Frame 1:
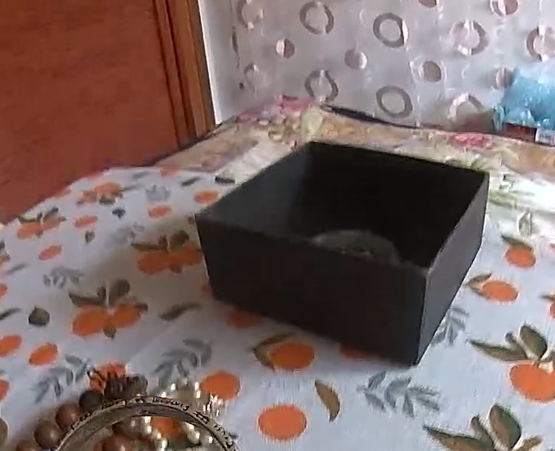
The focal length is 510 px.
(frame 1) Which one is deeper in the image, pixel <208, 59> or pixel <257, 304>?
Pixel <208, 59> is the farther one.
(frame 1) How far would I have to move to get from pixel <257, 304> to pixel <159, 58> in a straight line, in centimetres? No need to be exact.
I get 122 cm.
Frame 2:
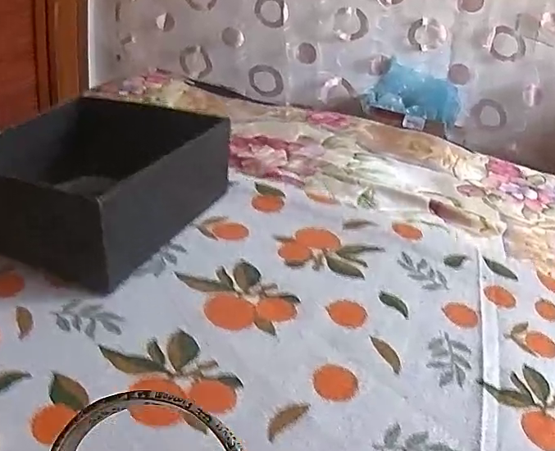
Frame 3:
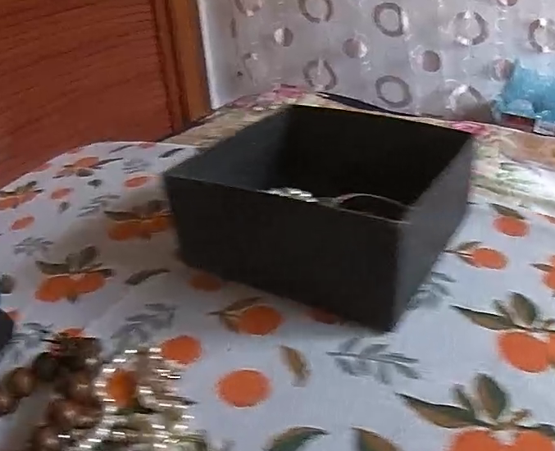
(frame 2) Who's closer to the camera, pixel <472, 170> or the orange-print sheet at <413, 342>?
That would be the orange-print sheet at <413, 342>.
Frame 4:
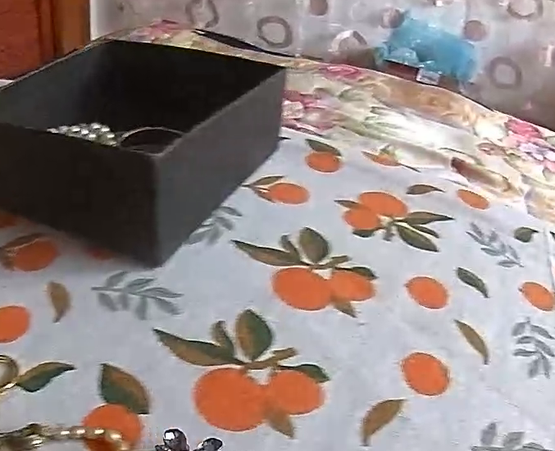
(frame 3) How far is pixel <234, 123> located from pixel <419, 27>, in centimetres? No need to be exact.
Around 105 cm, point to point.
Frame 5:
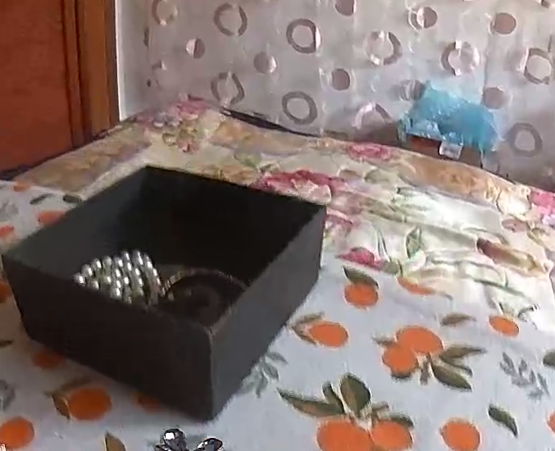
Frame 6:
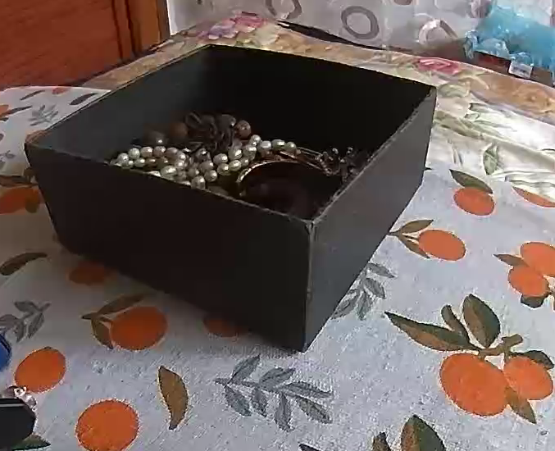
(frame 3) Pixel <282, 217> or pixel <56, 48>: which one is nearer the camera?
Pixel <282, 217> is the nearer one.
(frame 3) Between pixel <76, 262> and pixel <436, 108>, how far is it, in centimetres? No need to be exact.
Just about 198 cm.
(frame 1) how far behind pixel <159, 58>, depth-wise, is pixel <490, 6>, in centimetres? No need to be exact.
Close to 41 cm.
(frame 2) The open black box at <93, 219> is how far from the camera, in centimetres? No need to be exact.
Roughly 22 cm from the viewpoint.
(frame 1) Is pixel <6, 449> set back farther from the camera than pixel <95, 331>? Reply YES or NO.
NO
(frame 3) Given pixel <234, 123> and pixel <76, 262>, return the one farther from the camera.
Pixel <234, 123> sits farther back.
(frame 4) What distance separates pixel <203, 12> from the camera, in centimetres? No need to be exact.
Maybe 207 cm.
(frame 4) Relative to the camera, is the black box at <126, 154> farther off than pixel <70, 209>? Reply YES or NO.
NO
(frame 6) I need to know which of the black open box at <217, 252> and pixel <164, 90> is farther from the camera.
Pixel <164, 90> is farther.
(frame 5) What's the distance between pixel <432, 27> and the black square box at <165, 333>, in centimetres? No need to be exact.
About 196 cm.
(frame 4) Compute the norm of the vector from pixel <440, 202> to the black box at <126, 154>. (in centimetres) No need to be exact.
roughly 18 cm
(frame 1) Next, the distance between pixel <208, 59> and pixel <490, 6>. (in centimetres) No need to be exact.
Looks like 131 cm.
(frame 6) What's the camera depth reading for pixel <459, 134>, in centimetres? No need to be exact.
Estimated at 95 cm.
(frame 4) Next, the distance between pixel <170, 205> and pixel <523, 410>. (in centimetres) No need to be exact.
Approximately 17 cm.
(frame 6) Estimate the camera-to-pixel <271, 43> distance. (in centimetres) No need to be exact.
Somewhere near 132 cm.
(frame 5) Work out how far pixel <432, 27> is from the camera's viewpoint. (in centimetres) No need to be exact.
184 cm.
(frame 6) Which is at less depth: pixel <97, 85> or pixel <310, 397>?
The closer one is pixel <310, 397>.
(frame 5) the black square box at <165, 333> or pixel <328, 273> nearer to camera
The black square box at <165, 333>, by the look of it.
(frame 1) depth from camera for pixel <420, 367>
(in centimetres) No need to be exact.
Approximately 23 cm.
